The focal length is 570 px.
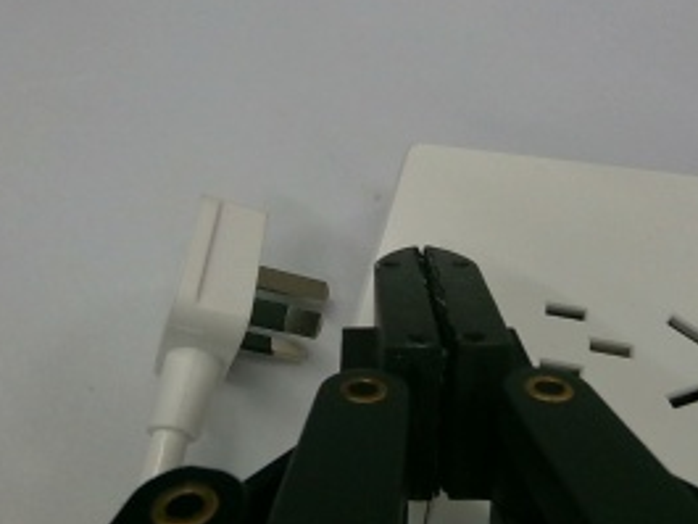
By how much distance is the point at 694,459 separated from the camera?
0.316 feet

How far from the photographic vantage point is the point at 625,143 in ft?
0.550

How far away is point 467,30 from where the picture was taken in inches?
8.13

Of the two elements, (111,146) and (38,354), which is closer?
(38,354)

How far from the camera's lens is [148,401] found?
0.470 feet

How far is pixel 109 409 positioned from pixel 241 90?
0.382ft

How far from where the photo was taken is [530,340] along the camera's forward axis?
112 mm

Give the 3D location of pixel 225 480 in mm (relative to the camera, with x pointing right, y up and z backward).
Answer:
(-13, -22, -59)

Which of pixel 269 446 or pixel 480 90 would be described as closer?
pixel 269 446

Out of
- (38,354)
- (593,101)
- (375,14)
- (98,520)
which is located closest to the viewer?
(98,520)

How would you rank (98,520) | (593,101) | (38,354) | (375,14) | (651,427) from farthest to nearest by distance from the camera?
(375,14) > (593,101) > (38,354) > (98,520) > (651,427)

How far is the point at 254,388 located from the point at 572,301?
0.077 metres

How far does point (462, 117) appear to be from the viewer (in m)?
0.182

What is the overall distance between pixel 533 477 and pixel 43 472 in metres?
0.122

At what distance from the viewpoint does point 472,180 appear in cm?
13.7

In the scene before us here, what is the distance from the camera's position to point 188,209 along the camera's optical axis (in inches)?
6.95

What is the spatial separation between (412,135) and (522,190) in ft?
0.188

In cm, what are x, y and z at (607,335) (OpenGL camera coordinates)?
(5.1, -1.5, -11.1)

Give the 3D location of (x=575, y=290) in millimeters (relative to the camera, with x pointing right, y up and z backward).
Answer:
(47, -6, -117)

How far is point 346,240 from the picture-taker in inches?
6.37

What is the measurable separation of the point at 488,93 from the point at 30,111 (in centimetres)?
16.5

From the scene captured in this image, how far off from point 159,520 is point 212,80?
0.182 metres

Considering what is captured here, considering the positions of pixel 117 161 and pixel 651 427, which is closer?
pixel 651 427
